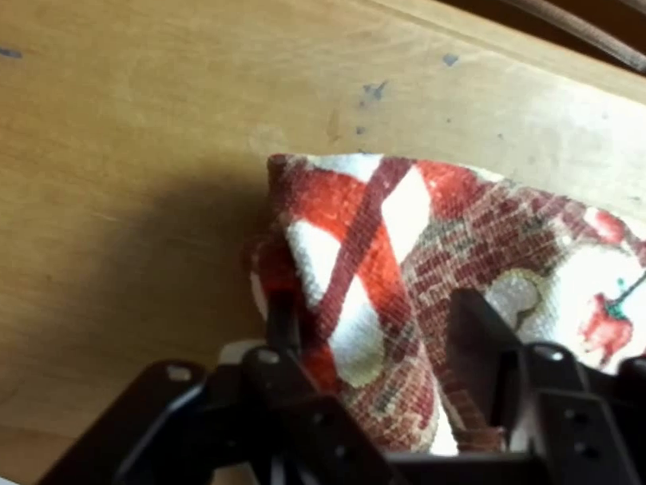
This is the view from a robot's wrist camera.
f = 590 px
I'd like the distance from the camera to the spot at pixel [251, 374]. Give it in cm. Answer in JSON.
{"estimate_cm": 11.9}

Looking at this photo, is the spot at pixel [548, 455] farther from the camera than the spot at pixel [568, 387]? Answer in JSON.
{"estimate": false}

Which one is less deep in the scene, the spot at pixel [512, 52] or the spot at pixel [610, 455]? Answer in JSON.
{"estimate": "spot at pixel [610, 455]"}

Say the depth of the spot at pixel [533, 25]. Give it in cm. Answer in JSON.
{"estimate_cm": 35.9}

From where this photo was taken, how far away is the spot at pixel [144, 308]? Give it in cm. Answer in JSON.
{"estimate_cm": 20.6}

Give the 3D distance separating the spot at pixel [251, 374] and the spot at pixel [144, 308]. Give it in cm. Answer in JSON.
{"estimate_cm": 10.1}

